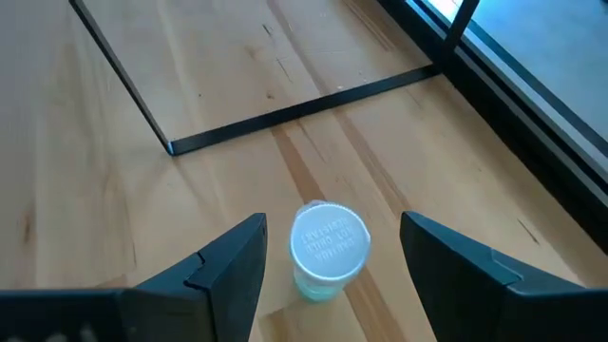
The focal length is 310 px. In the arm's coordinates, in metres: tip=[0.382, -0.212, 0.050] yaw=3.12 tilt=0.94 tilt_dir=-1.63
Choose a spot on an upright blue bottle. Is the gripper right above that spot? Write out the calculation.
Upright blue bottle: at (327, 249)
Going straight down, the gripper lands at: (340, 223)
Gap right in the image ≈ -0.005 m
Gap up in the image ≈ -0.012 m
Image right, in the arm's axes = (cos(yaw), sin(yaw)) = (cos(3.12), sin(3.12)) = (-1.000, 0.022)
Image up, in the arm's axes = (-sin(yaw), cos(yaw)) = (-0.022, -1.000)
Move = gap right × image right + gap up × image up = -0.005 × (-1.000, 0.022) + (-0.012) × (-0.022, -1.000) = (0.005, 0.012) m
Target = tip + move = (0.382, -0.212) + (0.005, 0.012) = (0.387, -0.200) m
Length of the move = √(0.005² + 0.012²) = 0.013 m
Lined up (within 0.02 m)? 0.013 < 0.02, so yes
